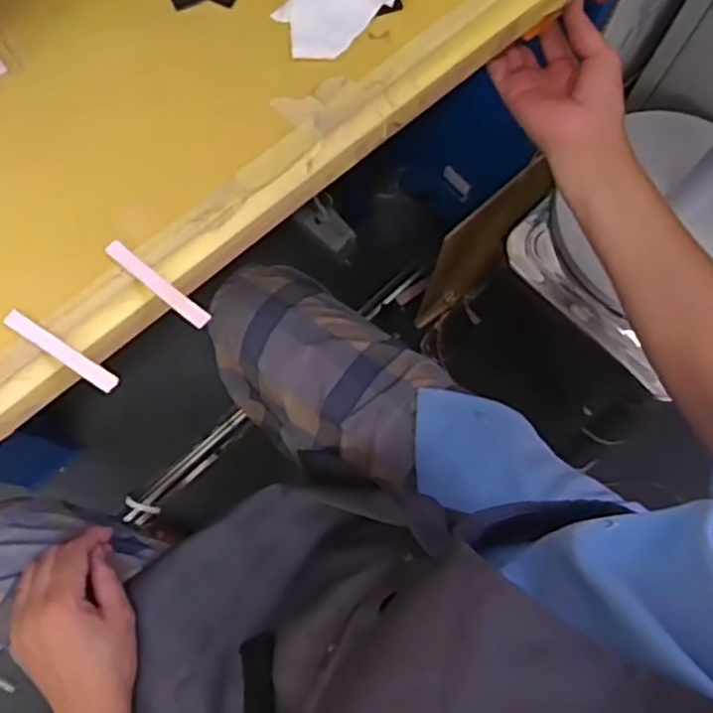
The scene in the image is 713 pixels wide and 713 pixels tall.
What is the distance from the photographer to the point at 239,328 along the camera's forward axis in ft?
2.297

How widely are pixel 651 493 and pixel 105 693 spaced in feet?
3.200

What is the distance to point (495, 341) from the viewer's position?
1.102m

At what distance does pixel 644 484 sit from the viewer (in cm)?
123.0

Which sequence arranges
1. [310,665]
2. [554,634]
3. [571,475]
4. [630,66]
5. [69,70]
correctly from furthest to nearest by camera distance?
[630,66]
[571,475]
[310,665]
[69,70]
[554,634]

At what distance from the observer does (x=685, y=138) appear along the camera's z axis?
32.58 inches

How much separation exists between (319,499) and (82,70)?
400 millimetres

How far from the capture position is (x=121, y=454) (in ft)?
3.866

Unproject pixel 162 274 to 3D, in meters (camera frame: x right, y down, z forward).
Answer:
(-0.121, -0.051, 0.419)

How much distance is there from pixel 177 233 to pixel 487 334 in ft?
2.487

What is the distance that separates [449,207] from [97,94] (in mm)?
840

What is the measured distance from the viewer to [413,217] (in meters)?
1.289

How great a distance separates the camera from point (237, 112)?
457 mm

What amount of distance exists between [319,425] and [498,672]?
1.299 ft

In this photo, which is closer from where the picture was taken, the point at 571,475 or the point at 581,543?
the point at 581,543

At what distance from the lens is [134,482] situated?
117.2cm

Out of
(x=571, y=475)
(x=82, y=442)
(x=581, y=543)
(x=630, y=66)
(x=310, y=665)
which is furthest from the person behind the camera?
(x=82, y=442)

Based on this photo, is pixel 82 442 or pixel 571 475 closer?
pixel 571 475

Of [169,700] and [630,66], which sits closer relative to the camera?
[169,700]

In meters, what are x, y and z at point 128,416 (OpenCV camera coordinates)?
(-0.399, 0.105, 1.181)

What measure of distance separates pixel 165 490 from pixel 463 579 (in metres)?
0.965

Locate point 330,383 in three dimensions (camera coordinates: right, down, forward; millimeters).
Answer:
(-25, 26, 637)

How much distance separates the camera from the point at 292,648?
0.543m
